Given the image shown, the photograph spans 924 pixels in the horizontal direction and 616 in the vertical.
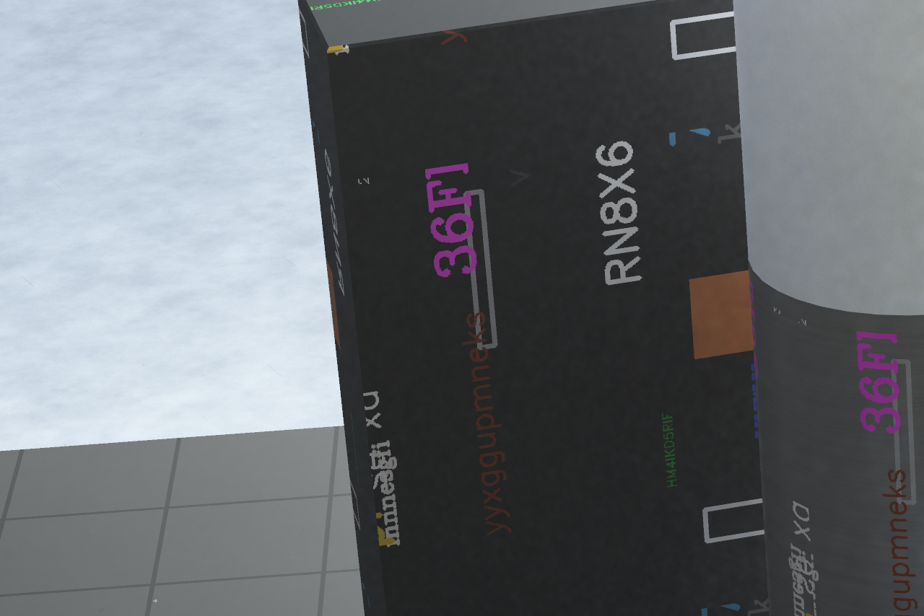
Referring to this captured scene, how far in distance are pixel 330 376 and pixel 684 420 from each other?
1807 millimetres

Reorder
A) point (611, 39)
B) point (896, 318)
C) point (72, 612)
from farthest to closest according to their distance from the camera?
point (72, 612), point (611, 39), point (896, 318)

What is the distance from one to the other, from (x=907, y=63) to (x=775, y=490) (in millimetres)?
133

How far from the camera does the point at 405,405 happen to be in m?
1.03

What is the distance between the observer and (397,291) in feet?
3.35

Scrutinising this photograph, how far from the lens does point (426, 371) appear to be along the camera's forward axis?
1032 millimetres

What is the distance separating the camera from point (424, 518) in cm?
104.9

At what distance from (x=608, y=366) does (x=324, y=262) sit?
6.645 feet

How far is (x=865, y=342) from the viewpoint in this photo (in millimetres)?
922

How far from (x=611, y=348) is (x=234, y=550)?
7.35 inches

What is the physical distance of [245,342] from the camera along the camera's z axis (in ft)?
9.60

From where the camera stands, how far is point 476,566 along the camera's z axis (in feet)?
3.47

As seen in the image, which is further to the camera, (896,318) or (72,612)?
(72,612)

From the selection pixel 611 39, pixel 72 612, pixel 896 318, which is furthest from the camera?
pixel 72 612

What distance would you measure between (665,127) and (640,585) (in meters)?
0.14

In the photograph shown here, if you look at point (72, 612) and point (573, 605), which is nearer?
point (573, 605)

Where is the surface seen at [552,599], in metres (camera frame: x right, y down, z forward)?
(0.026, 0.083, 1.067)

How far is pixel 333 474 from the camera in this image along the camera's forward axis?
1.22m

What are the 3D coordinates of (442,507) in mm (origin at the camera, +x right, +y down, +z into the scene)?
(-6, 56, 1049)

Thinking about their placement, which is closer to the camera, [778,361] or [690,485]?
[778,361]

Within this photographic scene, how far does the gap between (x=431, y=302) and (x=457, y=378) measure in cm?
2.4

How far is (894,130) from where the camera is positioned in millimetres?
896

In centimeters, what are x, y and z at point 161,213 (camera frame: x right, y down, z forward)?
(-25.8, -8.1, 319.3)
